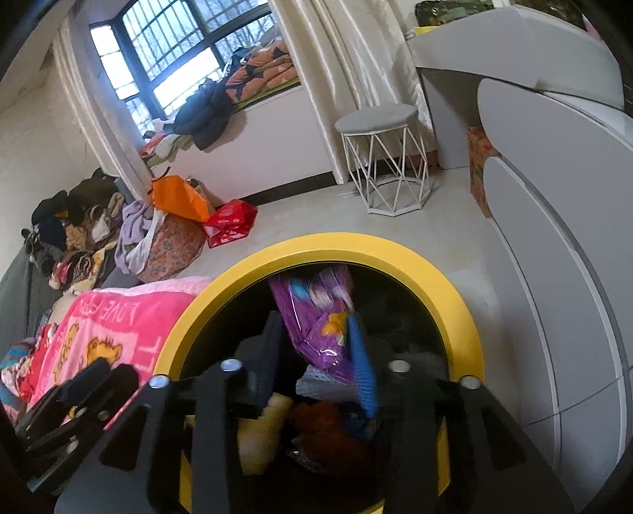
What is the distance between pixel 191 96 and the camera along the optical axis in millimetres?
1230

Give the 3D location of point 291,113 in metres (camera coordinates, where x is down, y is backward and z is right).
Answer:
(-0.781, -1.130, -0.127)

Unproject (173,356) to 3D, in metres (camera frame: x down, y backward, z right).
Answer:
(0.095, -0.195, -0.138)

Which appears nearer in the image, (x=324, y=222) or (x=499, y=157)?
(x=499, y=157)

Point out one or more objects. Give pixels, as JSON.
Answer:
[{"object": "purple wrapper", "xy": [317, 316]}]

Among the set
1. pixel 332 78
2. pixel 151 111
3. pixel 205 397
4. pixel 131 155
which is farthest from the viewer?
pixel 151 111

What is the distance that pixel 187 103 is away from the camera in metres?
1.216

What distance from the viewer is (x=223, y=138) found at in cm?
127.7

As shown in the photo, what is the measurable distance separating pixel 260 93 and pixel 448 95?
3.155 feet

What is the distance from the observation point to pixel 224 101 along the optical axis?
106.0 cm

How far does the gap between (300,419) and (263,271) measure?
202 mm

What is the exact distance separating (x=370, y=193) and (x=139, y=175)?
1.654 m

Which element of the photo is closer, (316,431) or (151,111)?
(316,431)

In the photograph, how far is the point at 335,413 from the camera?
26.6 cm

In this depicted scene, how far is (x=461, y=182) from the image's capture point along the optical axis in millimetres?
1017

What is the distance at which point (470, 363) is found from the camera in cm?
10.3

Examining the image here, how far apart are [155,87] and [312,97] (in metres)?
2.038

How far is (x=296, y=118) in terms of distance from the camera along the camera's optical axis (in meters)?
1.147
